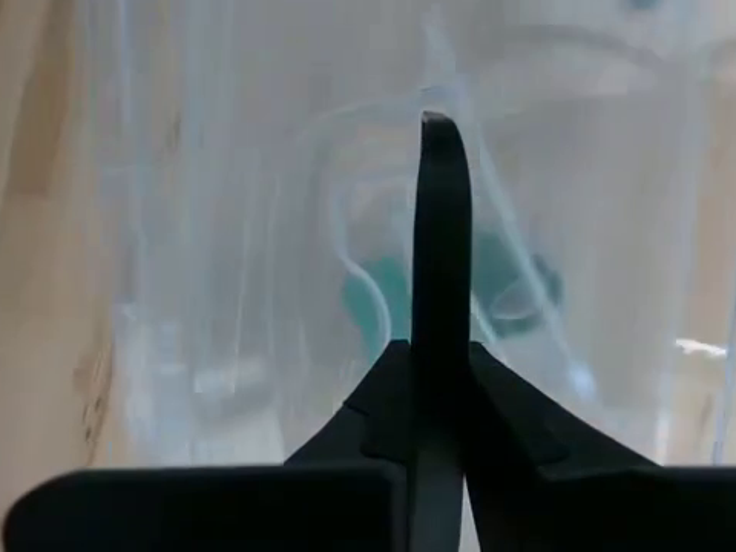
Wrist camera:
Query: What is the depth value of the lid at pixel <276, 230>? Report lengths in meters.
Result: 0.338 meters
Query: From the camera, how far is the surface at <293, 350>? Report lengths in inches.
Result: 13.3 inches
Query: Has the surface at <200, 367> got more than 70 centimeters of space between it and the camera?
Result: no
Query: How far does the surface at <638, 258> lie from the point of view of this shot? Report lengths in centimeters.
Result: 33.0 centimeters
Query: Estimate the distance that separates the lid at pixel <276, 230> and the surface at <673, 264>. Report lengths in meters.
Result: 0.272 meters
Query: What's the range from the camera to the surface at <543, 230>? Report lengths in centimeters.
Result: 33.2 centimeters
